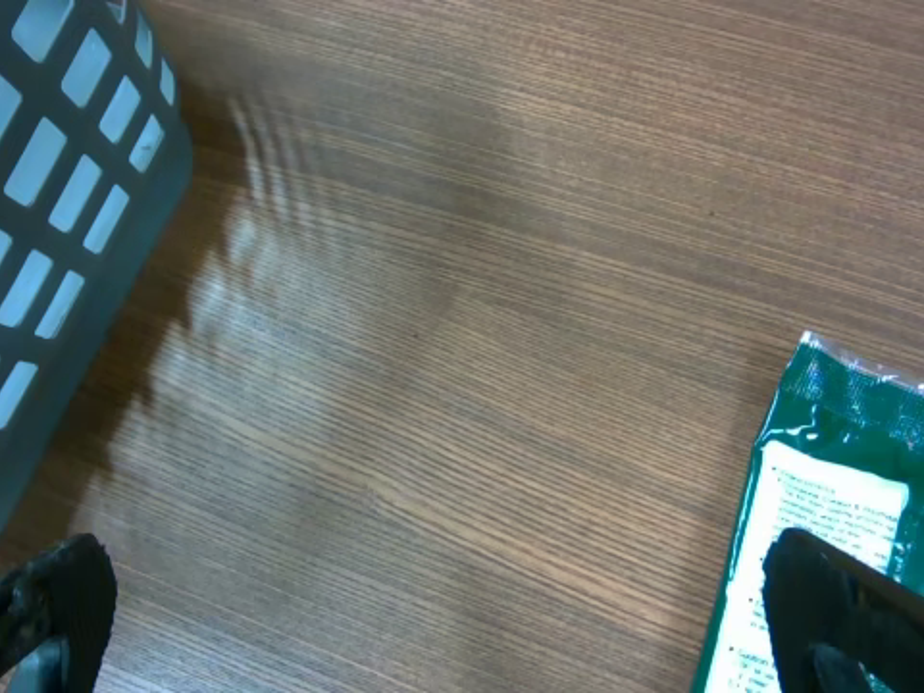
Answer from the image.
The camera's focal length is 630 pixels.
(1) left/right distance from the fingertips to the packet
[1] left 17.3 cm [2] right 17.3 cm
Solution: 2
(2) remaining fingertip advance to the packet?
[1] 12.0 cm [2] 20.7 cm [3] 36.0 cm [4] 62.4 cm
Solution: 1
